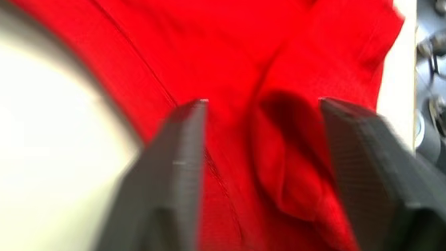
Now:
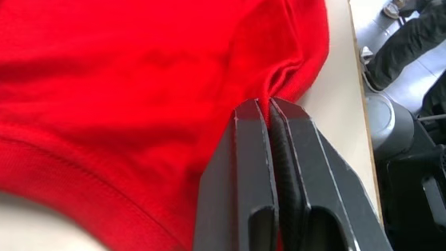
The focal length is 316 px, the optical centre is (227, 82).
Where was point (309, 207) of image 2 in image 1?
on the gripper
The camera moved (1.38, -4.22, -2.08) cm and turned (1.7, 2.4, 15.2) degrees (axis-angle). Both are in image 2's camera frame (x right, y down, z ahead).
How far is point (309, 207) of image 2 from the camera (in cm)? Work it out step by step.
Match in image 1: it moves with the camera, so can't triangulate
Depth ≈ 5.8 cm
